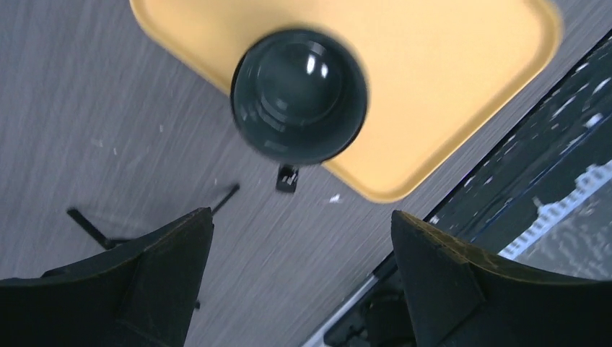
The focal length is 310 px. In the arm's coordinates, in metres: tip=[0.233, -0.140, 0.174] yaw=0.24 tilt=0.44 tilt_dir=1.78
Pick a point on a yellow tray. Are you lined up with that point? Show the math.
Yellow tray: pixel (451, 54)
Spot straight below the gripper: (301, 146)
Offset right in the image: about 0.133 m
Offset up in the image: about 0.060 m
Image right, in the arm's axes = (cos(yaw), sin(yaw)) = (cos(0.24), sin(0.24)) = (0.971, 0.238)
Image up, in the arm's axes = (-sin(yaw), cos(yaw)) = (-0.238, 0.971)
Move = offset right * image right + offset up * image up = 0.133 * (0.971, 0.238) + 0.060 * (-0.238, 0.971) = (0.115, 0.090) m
Goal = tip + move = (0.233, -0.140) + (0.115, 0.090) = (0.348, -0.050) m
Length of the move = sqrt(0.115^2 + 0.090^2) = 0.146 m
Lined up (within 0.02 m)? 0.146 >= 0.02, so no
